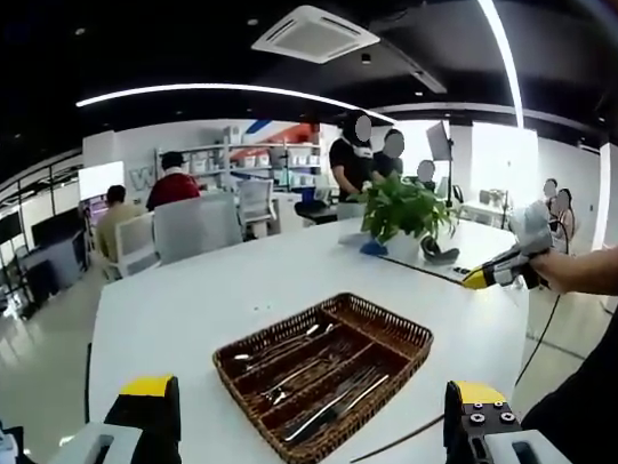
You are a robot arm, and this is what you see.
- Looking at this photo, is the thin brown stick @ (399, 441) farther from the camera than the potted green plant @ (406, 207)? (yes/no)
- no
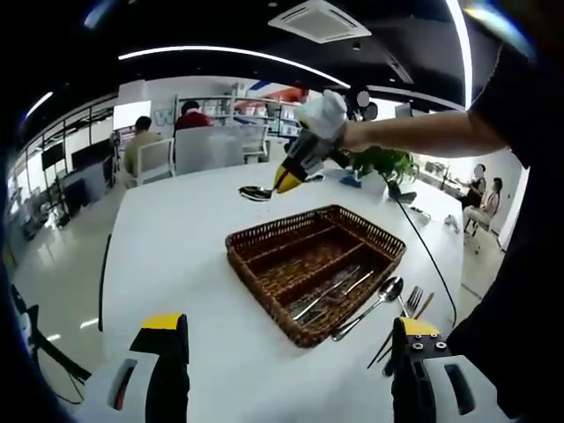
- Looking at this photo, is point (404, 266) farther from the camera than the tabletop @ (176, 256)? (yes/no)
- yes
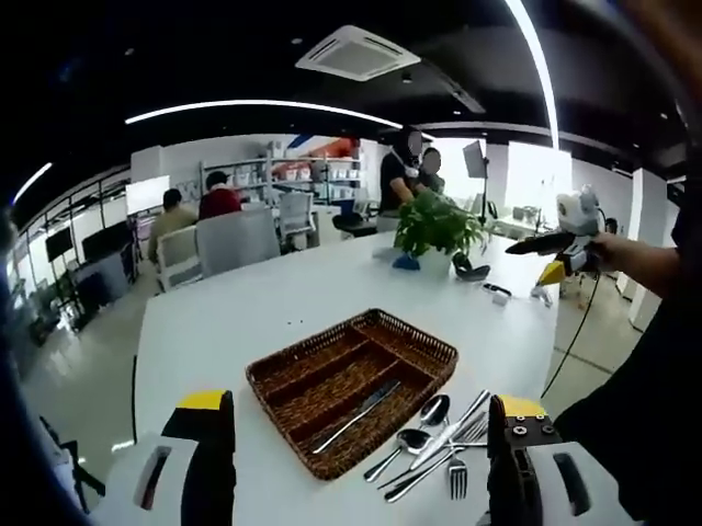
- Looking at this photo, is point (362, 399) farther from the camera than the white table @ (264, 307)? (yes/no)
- no
